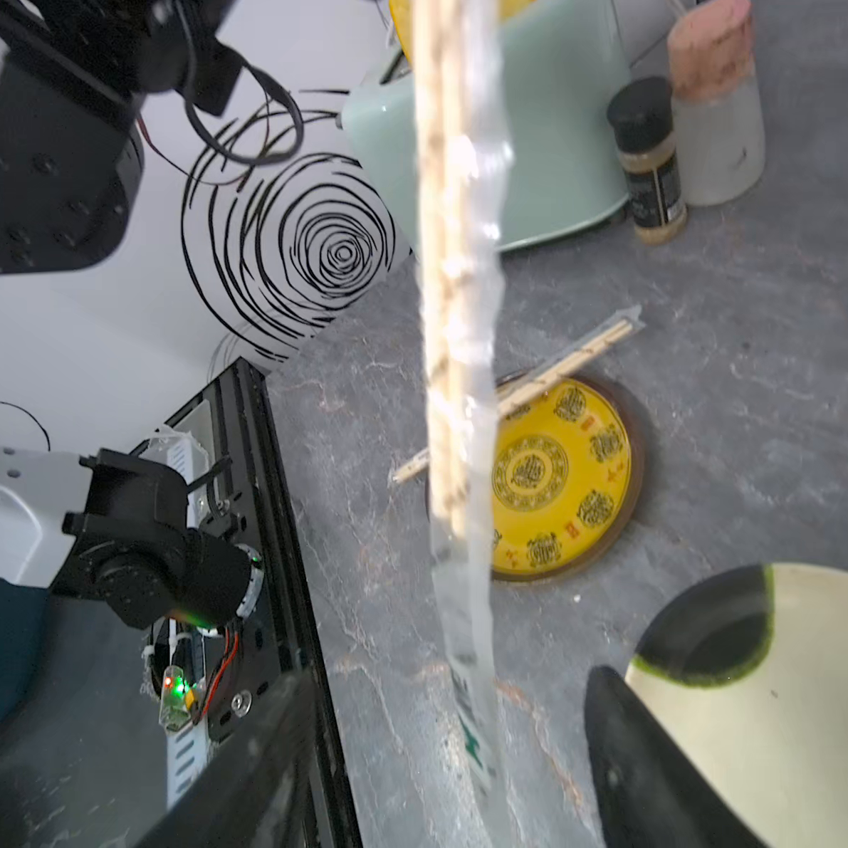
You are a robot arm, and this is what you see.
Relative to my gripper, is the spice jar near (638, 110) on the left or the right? right
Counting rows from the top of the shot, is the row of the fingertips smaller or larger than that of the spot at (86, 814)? smaller
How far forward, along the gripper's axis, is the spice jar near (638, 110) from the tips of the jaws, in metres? 0.299 metres
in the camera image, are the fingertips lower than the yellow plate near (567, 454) yes
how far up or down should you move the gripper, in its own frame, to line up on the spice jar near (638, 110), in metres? up: 0.116 metres
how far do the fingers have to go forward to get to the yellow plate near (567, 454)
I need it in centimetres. 21.9 centimetres
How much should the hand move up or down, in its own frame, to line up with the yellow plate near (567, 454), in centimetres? down: 7.8 centimetres
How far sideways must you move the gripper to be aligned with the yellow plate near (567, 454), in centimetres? right: 8.0 centimetres
